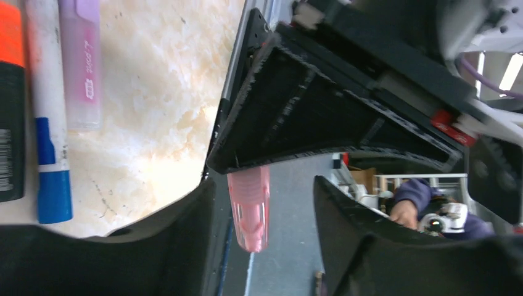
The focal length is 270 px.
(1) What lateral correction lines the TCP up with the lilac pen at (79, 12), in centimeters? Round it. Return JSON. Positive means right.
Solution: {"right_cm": -12}
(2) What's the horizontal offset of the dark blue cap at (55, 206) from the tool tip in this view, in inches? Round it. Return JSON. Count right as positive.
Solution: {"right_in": -5}
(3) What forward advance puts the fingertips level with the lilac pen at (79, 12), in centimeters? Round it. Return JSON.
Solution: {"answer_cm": 10}
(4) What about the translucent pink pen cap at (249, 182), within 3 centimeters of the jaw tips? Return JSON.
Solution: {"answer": true}
